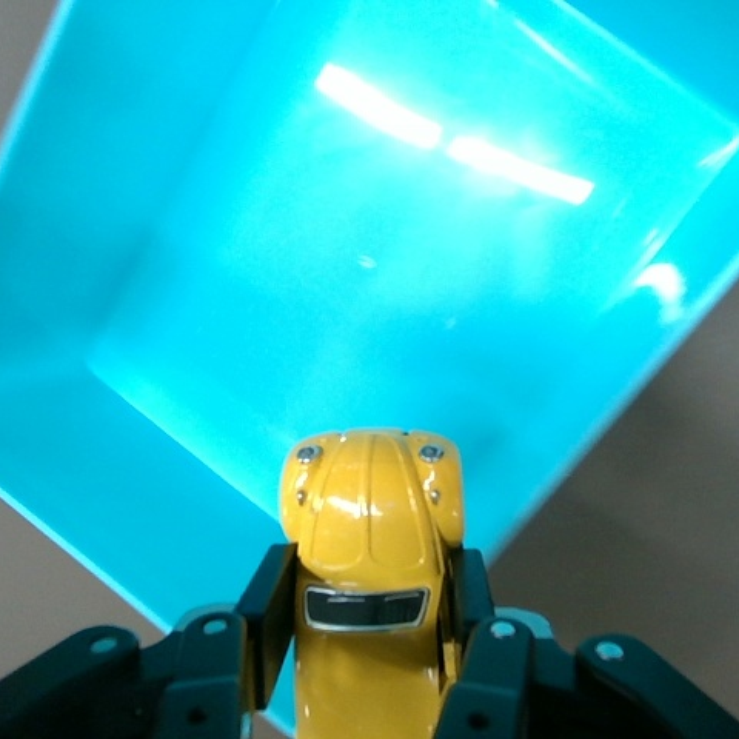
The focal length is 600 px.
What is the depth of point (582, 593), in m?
0.321
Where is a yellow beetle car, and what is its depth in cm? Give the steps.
Pixel: (370, 499)
Edges: (297, 584), (444, 584)
Size in pixels = 444 - 297 = 147 px
Real size ≈ 3.5 cm
Depth = focal length · real size / size in pixels = 600 · 3.5 / 147 = 14.3 cm
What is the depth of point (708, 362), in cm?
28.5
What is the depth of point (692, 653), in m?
0.315
